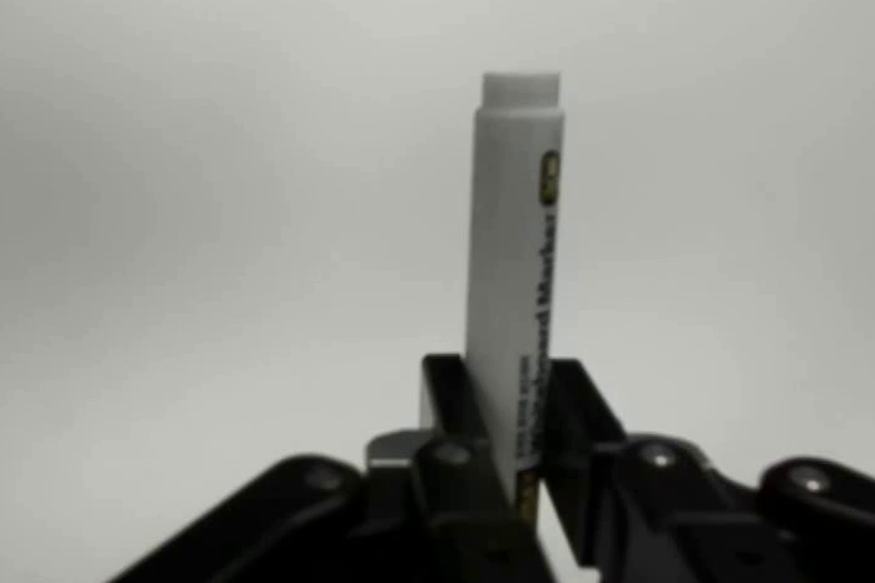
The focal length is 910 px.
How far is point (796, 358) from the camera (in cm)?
39.4
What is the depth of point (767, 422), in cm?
37.3
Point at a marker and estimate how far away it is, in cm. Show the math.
Pixel: (519, 123)
Edge pixels: (468, 294), (552, 298)
Size in the image = sqrt((552 - 468)^2 + (298 - 294)^2) = 84 px
Real size: about 1.4 cm
Distance = focal length * real size / size in the image = 910 * 1.4 / 84 = 15.2 cm
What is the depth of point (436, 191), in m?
0.39
